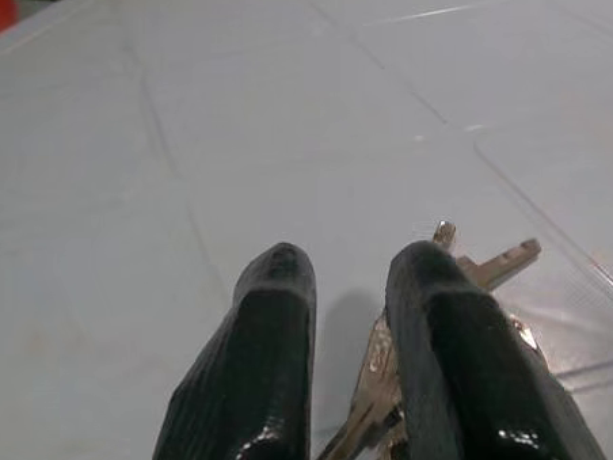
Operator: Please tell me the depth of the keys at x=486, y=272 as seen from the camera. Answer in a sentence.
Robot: Along the camera's viewing axis, the keys at x=486, y=272 are 0.159 meters out.
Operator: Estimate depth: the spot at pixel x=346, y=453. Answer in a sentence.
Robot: The scene depth at the spot at pixel x=346, y=453 is 0.120 meters.
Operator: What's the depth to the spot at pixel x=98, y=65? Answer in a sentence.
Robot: The photo places the spot at pixel x=98, y=65 at a depth of 0.296 meters.
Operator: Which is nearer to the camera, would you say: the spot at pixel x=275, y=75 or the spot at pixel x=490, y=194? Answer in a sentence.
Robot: In the depth comparison of the spot at pixel x=275, y=75 and the spot at pixel x=490, y=194, the closer one is the spot at pixel x=490, y=194.
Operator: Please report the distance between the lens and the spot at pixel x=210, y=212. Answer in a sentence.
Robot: The camera is separated from the spot at pixel x=210, y=212 by 0.196 meters.
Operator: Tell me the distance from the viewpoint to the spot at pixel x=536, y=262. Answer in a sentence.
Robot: From the lens, the spot at pixel x=536, y=262 is about 0.161 meters away.
